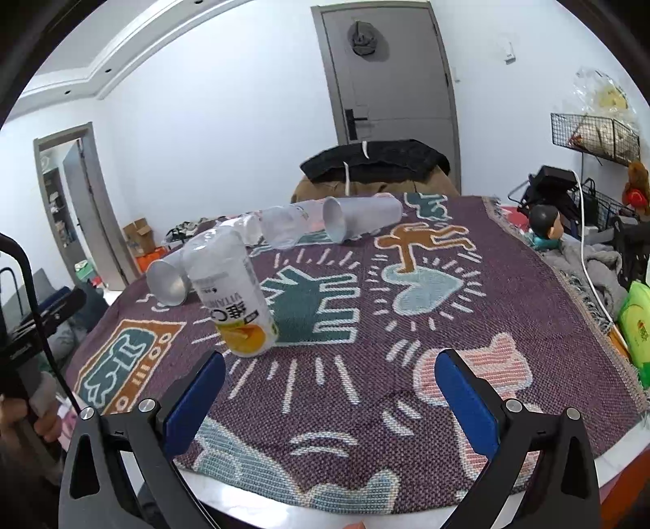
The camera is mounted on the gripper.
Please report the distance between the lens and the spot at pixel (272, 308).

About 0.322 meters from the camera.

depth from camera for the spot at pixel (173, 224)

Depth: 2.117 meters.

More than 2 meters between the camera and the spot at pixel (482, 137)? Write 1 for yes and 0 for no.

0

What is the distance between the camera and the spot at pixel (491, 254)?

That's 0.339 meters.

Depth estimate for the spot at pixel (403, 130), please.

1.485 meters or so.

